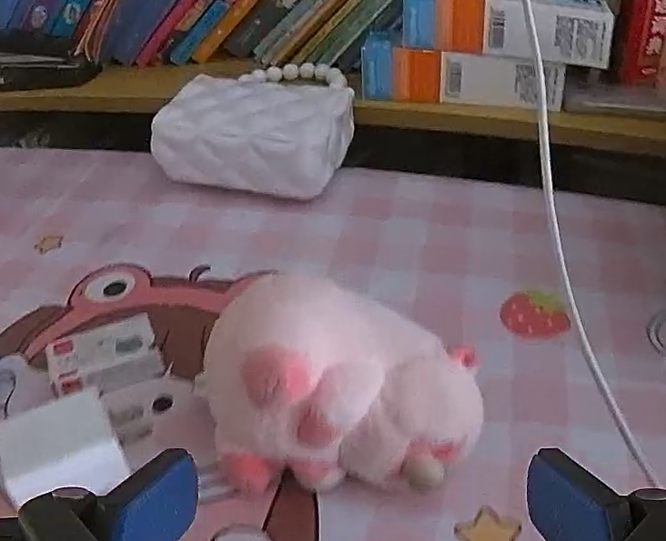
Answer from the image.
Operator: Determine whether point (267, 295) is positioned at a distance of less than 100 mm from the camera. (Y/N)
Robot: N.
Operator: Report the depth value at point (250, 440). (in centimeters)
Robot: 23.9 cm.
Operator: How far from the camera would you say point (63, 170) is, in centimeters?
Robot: That's 50.3 cm.
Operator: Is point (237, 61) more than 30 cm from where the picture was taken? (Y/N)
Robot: Y.
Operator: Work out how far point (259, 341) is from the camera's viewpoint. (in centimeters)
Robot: Estimated at 22.1 cm.
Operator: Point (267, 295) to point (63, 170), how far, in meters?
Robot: Approximately 0.336 m.
